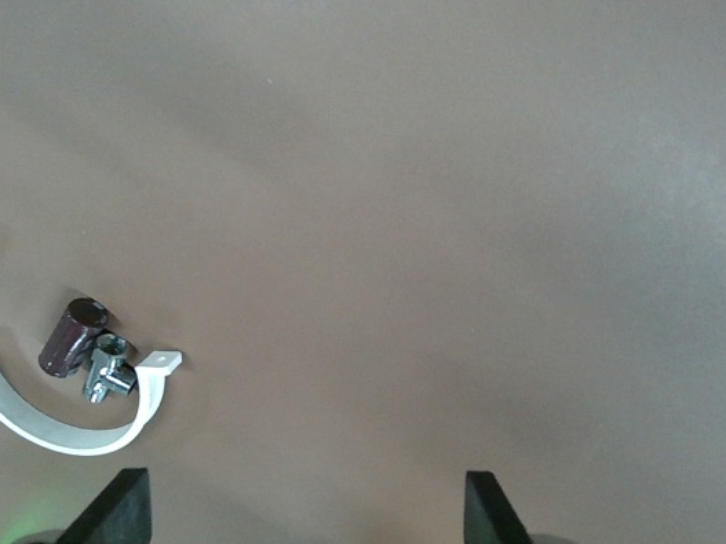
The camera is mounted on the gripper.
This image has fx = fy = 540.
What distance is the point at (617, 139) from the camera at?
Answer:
approx. 31.0 cm
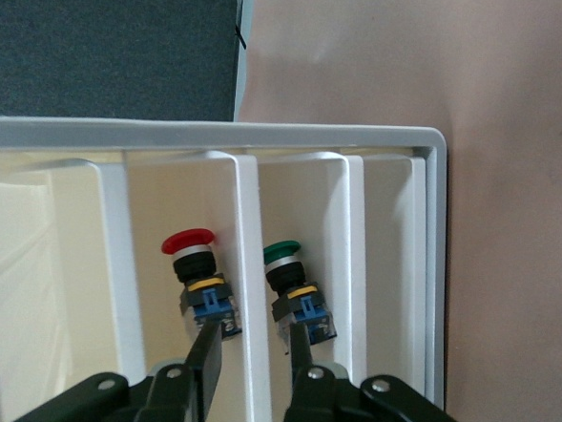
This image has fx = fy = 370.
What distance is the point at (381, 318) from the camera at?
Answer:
approx. 27.5 cm
